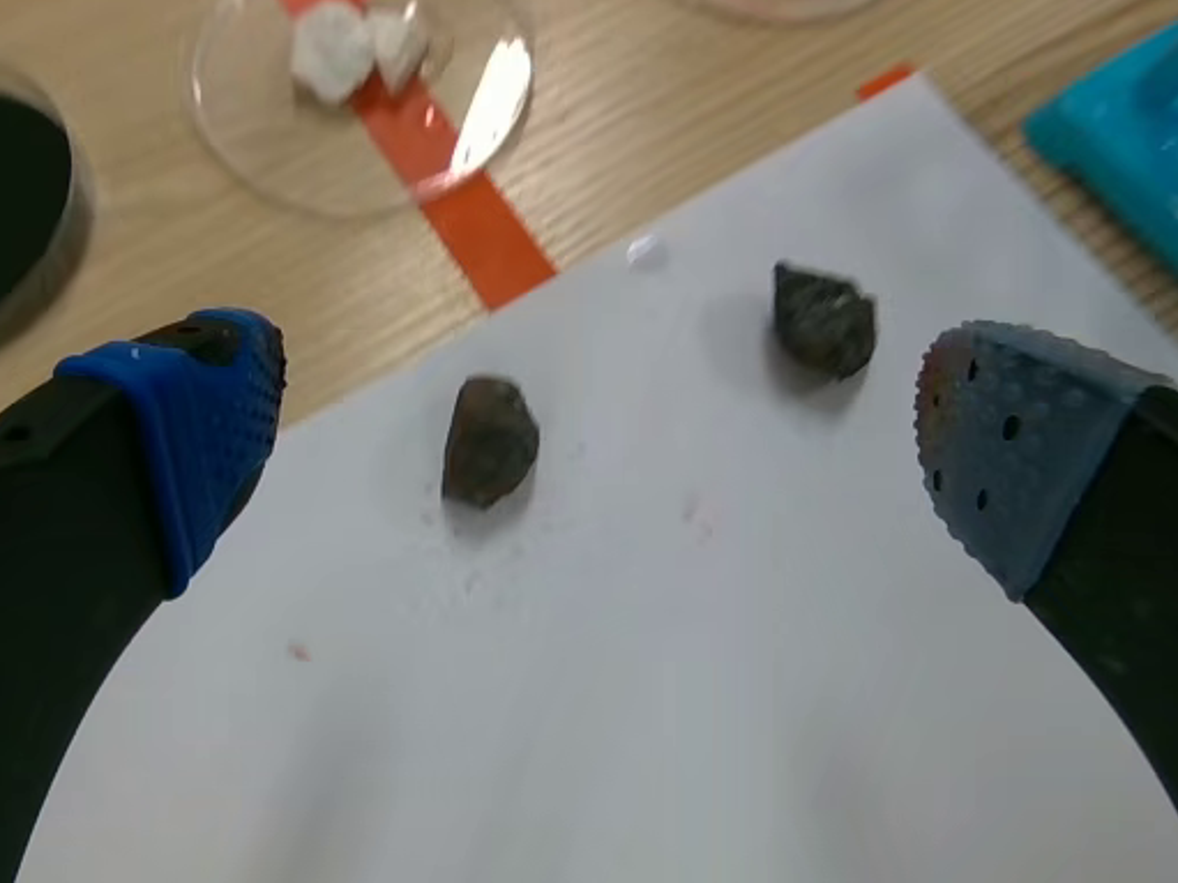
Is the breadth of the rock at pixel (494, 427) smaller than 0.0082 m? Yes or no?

No

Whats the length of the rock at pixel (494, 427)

0.027 m

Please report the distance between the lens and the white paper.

0.186 m

